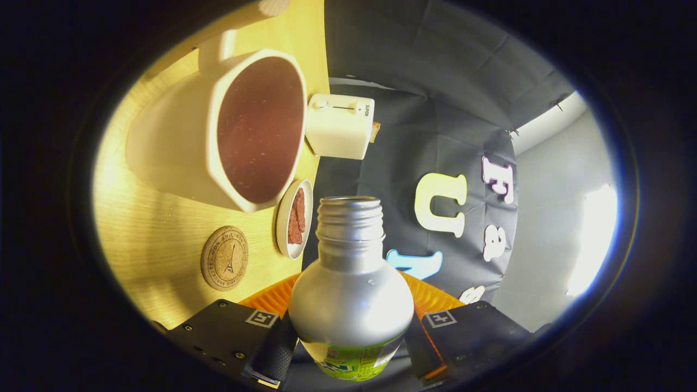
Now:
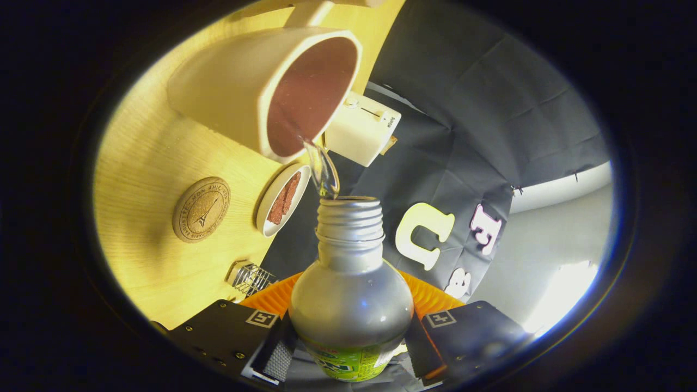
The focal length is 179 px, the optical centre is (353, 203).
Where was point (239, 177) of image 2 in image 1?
[246, 217]
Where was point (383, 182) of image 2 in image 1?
[384, 167]
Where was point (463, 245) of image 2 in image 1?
[484, 201]
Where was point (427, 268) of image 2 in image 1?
[457, 235]
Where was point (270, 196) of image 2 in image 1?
[283, 221]
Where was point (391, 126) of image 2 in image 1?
[369, 114]
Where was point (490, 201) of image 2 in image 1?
[492, 151]
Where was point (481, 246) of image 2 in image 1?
[502, 196]
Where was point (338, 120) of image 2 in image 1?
[317, 125]
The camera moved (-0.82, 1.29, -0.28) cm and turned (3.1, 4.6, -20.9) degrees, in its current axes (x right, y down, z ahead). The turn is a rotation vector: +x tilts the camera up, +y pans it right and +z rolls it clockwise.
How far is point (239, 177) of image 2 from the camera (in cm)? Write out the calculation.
Match in image 1: (246, 217)
Lens distortion: too large to triangulate
Depth by eye ~ 18.5 cm
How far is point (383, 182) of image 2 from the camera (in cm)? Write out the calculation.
Match in image 1: (384, 167)
Lens distortion: small
With the camera's turn undone = (384, 167) rotated by (-3.1, -4.6, 20.9) degrees = (378, 188)
Shift in y = 188 - 182 = 6 px, too small to triangulate
Depth by eye ~ 74.8 cm
